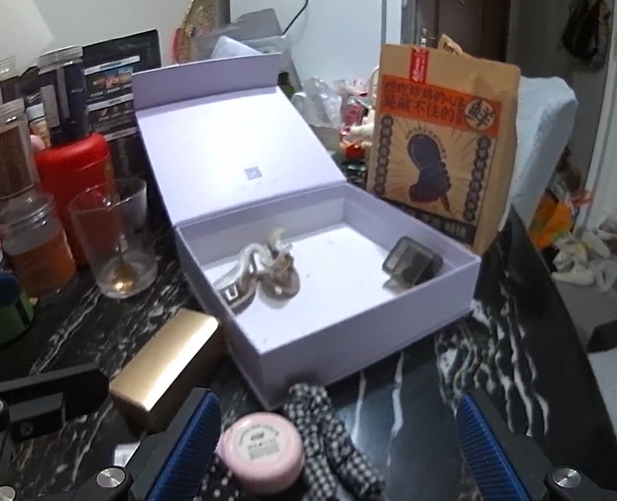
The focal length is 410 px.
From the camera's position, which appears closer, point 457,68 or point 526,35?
point 457,68

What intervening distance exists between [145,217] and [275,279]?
5.84 inches

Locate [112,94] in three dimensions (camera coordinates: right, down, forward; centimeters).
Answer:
(-27.4, -22.1, 49.3)

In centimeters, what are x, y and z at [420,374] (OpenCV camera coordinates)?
(8.9, 9.8, 30.6)

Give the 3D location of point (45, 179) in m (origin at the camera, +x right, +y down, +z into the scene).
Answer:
(-0.306, -0.088, 0.397)

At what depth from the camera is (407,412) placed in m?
0.28

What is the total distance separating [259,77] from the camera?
22.58 inches

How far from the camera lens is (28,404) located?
3.74 inches

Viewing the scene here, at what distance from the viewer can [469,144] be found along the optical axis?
1.279 feet

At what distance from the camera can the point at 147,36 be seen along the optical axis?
0.48m

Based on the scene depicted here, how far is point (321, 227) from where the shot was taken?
51.4 centimetres

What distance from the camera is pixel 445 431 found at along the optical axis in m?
0.26

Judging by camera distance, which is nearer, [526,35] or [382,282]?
[382,282]

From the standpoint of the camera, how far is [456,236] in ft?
1.43

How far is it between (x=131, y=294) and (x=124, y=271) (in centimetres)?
2.9

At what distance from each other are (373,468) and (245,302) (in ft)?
0.70

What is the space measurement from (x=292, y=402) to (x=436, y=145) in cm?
30.5

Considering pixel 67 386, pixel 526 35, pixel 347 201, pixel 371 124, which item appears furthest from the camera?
pixel 526 35

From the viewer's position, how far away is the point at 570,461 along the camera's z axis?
21.7 centimetres

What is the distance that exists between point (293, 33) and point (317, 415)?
43.23 inches

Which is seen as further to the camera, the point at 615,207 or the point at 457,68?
the point at 615,207

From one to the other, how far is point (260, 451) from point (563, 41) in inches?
96.17

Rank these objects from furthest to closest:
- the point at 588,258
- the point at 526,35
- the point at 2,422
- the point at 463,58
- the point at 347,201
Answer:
the point at 526,35
the point at 588,258
the point at 347,201
the point at 463,58
the point at 2,422
